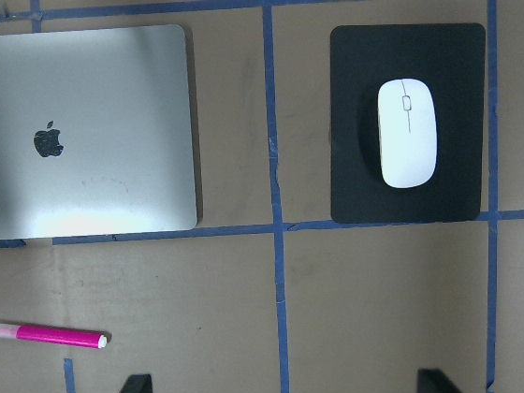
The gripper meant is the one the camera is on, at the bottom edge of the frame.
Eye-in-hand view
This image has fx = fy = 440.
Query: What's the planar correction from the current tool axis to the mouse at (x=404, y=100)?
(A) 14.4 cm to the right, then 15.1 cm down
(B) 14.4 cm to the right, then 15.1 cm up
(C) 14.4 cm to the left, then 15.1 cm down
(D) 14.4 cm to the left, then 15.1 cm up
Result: B
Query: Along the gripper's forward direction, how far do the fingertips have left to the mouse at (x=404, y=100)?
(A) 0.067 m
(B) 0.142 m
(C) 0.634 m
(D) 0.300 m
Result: D
